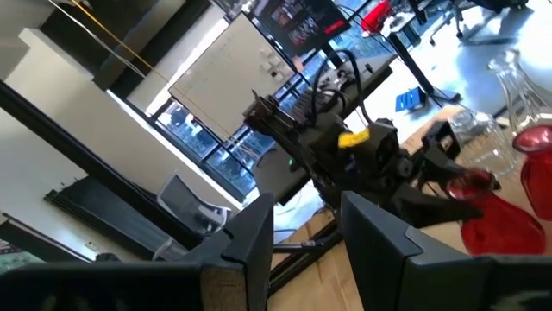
Suppose the small yellow label near (349, 139) stays put and the vase near (506, 232) gets nudged away from it. Seen from the camera, does the vase near (506, 232) slide left or right?
=> Right
Is the vase near (506, 232) the wrong answer to 'which is more to the right in this image, the vase near (506, 232) or the small yellow label near (349, 139)?'
=> No
Cropping away the upper part of the picture bit by bit, which of the vase near (506, 232) or the small yellow label near (349, 139) is the last to remain?
=> The vase
